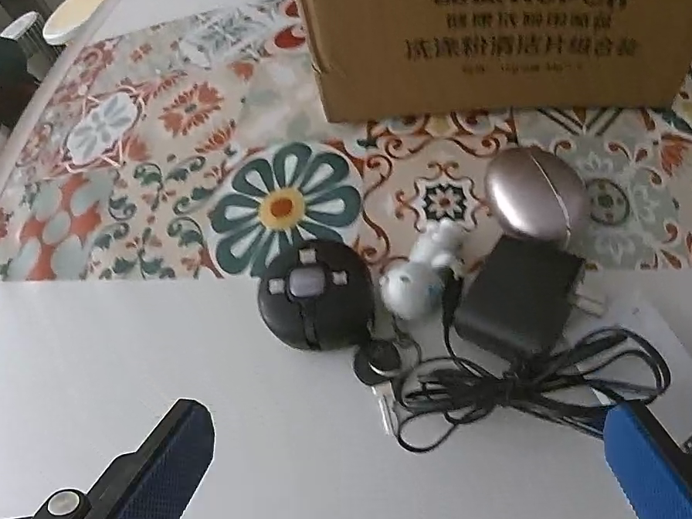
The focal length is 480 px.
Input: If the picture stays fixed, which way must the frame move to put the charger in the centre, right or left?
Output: Right.
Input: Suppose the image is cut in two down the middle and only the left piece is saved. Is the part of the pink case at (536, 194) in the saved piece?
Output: No.
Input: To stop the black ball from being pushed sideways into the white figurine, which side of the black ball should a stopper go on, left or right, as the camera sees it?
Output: Right.
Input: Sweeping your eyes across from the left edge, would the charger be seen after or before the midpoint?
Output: After.
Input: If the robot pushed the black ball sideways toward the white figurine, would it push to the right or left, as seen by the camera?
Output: Right.
